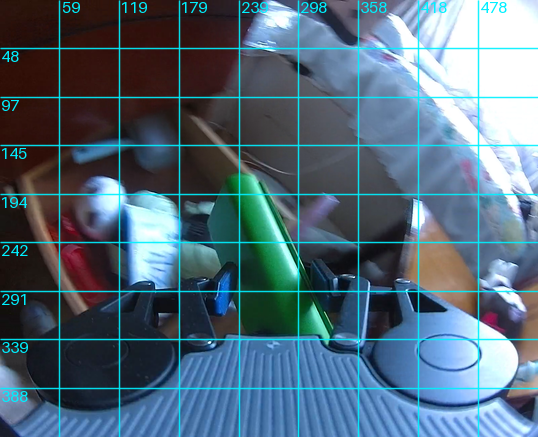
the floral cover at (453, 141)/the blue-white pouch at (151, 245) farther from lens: The floral cover
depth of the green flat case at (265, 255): 5 inches
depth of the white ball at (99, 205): 10 inches
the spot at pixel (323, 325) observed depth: 5 inches
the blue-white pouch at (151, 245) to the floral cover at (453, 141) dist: 30 inches
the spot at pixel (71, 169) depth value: 11 inches
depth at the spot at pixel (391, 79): 22 inches
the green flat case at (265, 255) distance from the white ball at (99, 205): 9 inches
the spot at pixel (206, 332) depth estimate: 3 inches
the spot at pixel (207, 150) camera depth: 15 inches
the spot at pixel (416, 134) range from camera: 23 inches
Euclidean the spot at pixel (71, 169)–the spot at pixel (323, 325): 16 inches
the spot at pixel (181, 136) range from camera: 15 inches
